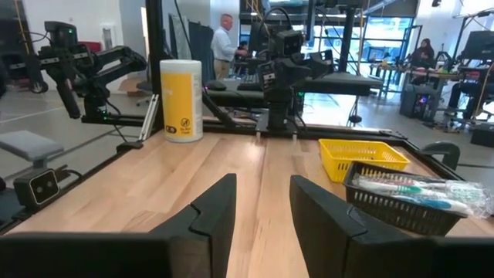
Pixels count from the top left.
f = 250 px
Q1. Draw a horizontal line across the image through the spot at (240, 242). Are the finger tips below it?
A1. No.

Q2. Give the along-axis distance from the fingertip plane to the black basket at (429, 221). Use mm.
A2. Approx. 187 mm.

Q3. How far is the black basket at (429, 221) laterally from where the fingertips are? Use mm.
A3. 245 mm to the right.

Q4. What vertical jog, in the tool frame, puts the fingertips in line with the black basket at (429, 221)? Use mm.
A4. 169 mm down.

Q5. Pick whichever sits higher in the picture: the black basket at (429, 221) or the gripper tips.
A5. The gripper tips.

